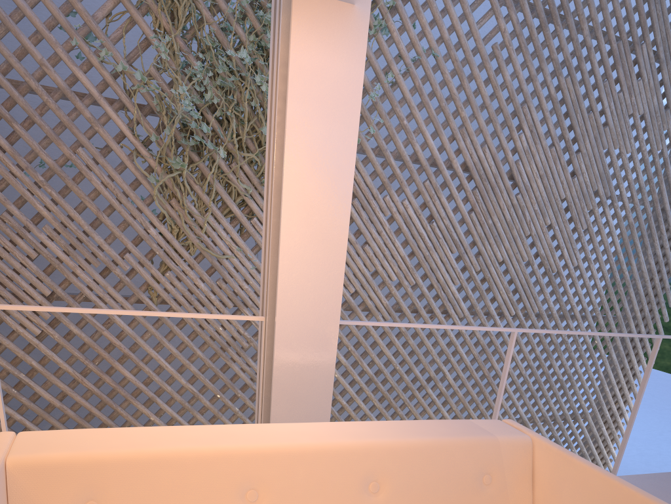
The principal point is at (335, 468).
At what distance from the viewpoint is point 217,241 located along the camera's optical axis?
253 cm

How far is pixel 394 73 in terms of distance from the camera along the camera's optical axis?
2.58 metres

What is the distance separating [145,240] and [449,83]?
1.72 m

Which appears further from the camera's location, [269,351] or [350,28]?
[269,351]

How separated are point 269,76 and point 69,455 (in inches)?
35.1

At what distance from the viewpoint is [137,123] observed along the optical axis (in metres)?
2.26

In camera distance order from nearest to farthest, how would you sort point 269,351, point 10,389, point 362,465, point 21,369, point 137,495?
point 137,495
point 362,465
point 269,351
point 10,389
point 21,369

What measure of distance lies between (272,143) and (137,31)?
9.89ft

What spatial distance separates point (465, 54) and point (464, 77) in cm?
10

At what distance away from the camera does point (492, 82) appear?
2.81m

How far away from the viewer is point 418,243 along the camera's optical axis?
2996 millimetres

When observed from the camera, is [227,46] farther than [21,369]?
No

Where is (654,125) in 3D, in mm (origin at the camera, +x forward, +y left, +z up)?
(3390, -2009, 2156)

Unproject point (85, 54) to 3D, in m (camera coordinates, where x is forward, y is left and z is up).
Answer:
(2.06, 0.95, 1.58)

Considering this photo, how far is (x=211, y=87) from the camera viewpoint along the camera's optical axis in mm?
2222

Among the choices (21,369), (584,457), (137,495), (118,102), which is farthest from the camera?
(584,457)

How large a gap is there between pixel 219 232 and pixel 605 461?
3.75 metres

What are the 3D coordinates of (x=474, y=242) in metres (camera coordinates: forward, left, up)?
(3.17, -0.82, 1.33)

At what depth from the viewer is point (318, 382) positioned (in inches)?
50.1

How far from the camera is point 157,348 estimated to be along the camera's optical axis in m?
2.66

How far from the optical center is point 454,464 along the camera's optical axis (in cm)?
102

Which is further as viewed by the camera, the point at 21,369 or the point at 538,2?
the point at 21,369

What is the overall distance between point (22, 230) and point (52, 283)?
0.22m
